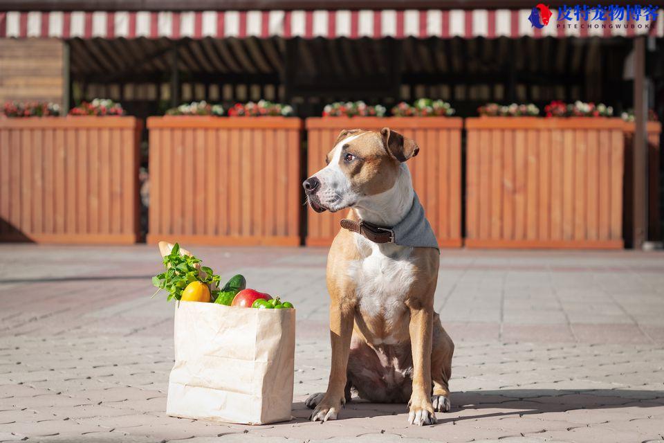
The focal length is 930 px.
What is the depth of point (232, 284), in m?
3.904
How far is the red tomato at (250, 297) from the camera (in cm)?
369.1
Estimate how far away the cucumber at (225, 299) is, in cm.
379.7
